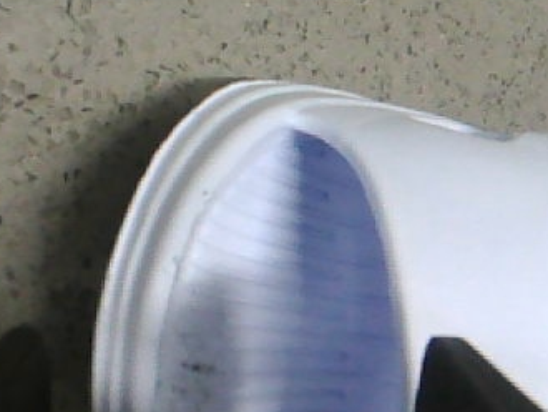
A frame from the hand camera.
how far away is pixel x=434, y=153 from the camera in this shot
approx. 16.3 cm
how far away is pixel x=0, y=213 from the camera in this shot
approx. 14.2 cm
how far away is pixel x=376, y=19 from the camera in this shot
approx. 21.7 cm
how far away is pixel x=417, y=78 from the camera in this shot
approx. 22.5 cm
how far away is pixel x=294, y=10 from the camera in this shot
approx. 19.7 cm
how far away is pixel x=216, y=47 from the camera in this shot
approx. 17.9 cm
